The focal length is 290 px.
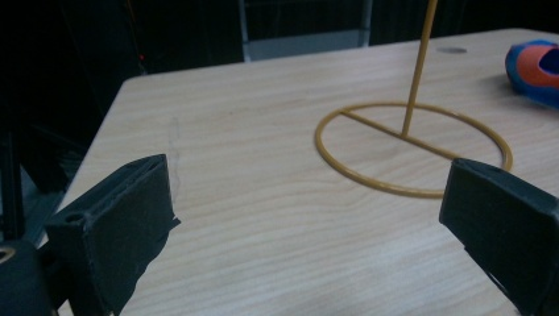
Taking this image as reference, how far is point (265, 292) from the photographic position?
144 mm

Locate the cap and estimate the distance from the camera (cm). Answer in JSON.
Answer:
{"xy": [537, 73], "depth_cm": 29.1}

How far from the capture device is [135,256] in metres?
0.070

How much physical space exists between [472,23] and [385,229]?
5.245ft

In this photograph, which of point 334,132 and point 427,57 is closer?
point 334,132

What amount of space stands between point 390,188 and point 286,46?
66.31 inches

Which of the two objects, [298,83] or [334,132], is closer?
[334,132]

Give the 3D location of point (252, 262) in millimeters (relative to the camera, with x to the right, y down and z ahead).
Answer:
(-15, 58, 160)

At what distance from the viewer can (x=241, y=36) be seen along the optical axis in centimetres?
162.9

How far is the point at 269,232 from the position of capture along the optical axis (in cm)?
17.8

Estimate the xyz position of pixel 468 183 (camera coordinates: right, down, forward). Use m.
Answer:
(0.053, 0.007, 0.080)

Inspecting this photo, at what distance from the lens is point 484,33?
597 mm

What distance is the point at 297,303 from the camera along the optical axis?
0.455 feet

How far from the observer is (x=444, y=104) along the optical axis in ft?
1.043

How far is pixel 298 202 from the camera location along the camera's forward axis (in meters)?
0.199

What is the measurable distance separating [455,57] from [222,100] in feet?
1.272

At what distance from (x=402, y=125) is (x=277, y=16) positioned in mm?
1649

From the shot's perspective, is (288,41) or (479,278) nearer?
(479,278)
